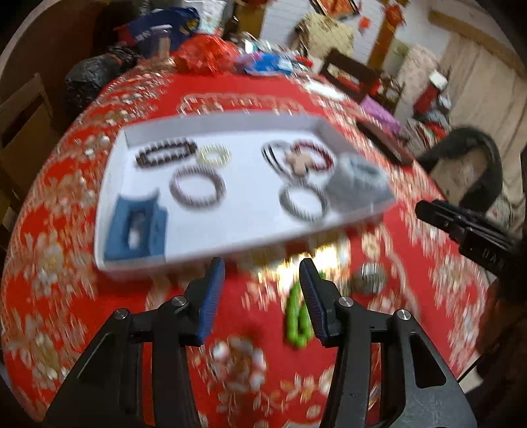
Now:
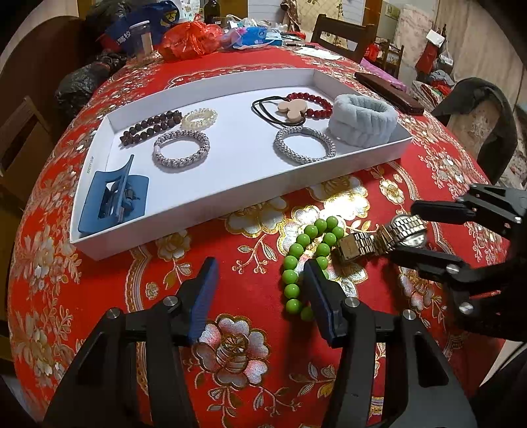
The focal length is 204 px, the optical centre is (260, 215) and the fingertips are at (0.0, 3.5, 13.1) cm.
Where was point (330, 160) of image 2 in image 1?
[325, 220]
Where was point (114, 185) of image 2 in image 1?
[135, 213]
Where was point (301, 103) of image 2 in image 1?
[306, 155]
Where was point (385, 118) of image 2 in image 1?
[376, 185]
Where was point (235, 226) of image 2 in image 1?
[244, 268]
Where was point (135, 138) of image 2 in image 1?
[152, 162]
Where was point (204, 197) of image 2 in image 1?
[220, 245]
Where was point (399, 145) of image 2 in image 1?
[384, 208]
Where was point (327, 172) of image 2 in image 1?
[322, 230]
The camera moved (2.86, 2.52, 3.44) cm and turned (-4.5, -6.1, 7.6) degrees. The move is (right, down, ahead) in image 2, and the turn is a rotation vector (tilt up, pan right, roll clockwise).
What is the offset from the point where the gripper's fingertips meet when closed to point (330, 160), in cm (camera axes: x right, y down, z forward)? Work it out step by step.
In image 1: (325, 220)
Lens distortion: too large to triangulate
Estimated depth ≈ 13.7 cm
Right of the camera ≈ 5.0 cm
Down from the camera ≈ -4.0 cm
From the fingertips = (right, down, depth) − fingertips = (5.0, -4.0, 13.7) − (0.0, 3.5, 13.1) = (5.0, -7.5, 0.6) cm
Is that point where the fingertips would close? no
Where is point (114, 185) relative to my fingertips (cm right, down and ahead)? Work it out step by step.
In image 1: (135, 213)
Lens distortion: too large to triangulate
Estimated depth ≈ 14.5 cm
Right of the camera ≈ -13.0 cm
Down from the camera ≈ -2.7 cm
From the fingertips = (right, down, depth) − fingertips = (-13.0, -2.7, 14.5) − (0.0, 3.5, 13.1) = (-13.0, -6.2, 1.4) cm
Is that point where the fingertips would close? no
